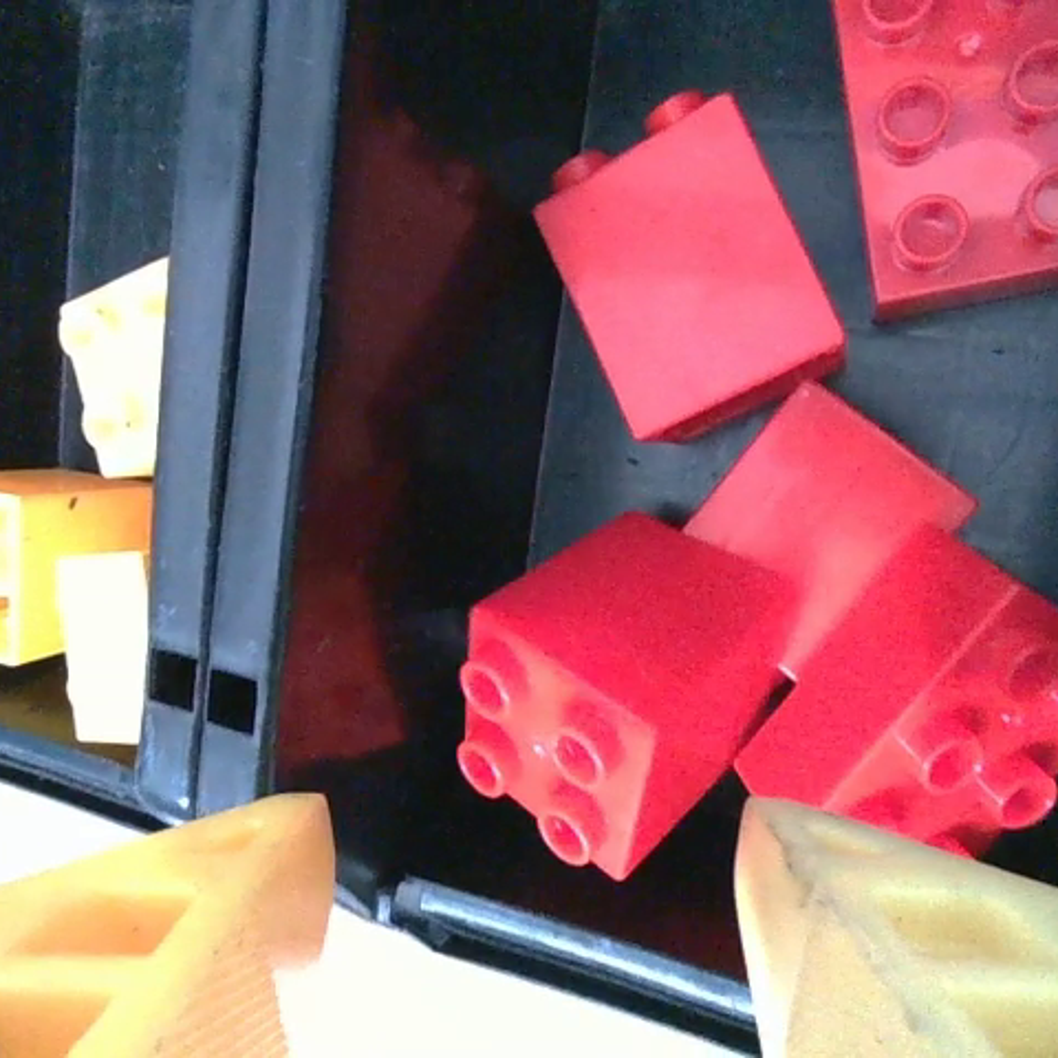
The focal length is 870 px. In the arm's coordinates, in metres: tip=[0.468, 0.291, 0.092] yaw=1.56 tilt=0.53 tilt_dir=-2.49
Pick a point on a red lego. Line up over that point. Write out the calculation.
Red lego: at (675, 247)
Where the gripper would land: (595, 769)
Error right in the image: about 0.008 m
Error up in the image: about 0.072 m
Image right, in the arm's axes = (cos(yaw), sin(yaw)) = (cos(1.56), sin(1.56)) = (0.011, 1.000)
Image up, in the arm's axes = (-sin(yaw), cos(yaw)) = (-1.000, 0.011)
Move = error right * image right + error up * image up = 0.008 * (0.011, 1.000) + 0.072 * (-1.000, 0.011) = (-0.072, 0.009) m
Goal = tip + move = (0.468, 0.291) + (-0.072, 0.009) = (0.396, 0.300) m
Length of the move = sqrt((-0.072)^2 + 0.009^2) = 0.073 m
Lined up to begin with (within 0.02 m)? 0.073 >= 0.02, so no
